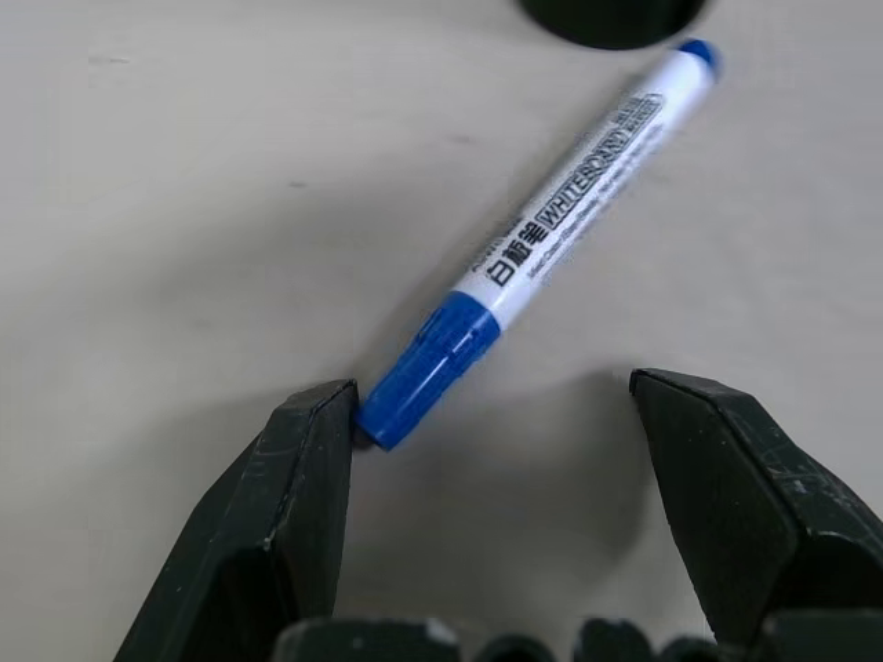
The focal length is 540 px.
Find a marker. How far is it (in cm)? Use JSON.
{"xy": [551, 235], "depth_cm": 11.1}
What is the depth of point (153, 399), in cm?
10.6
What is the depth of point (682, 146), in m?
0.128
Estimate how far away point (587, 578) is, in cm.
9.5
